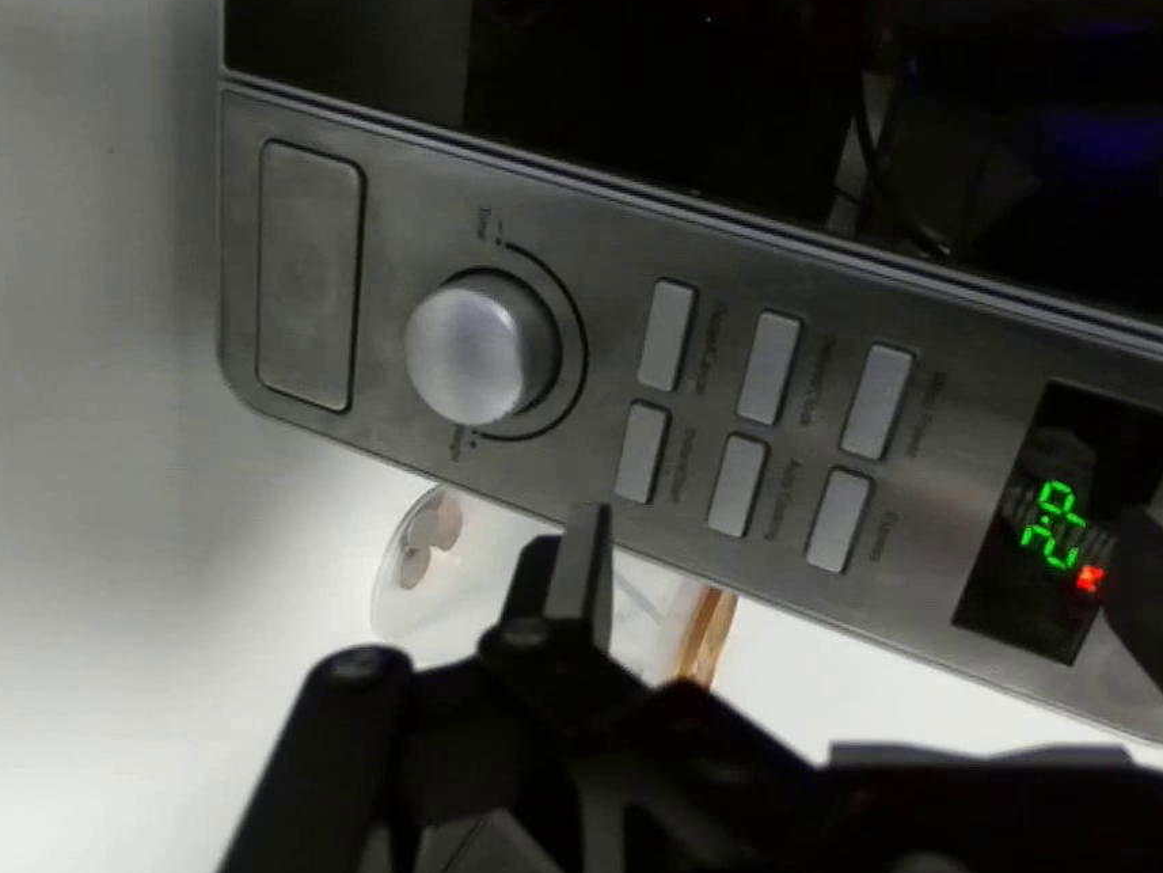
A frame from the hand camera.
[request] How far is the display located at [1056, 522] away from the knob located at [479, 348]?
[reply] 12.2 cm.
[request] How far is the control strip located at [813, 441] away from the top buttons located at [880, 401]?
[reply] 1.7 cm.
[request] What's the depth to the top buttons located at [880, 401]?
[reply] 19.4 cm.
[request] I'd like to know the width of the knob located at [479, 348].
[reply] 3.6 cm.
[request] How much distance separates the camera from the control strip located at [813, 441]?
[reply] 20.3 cm.
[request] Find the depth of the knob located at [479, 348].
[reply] 21.1 cm.
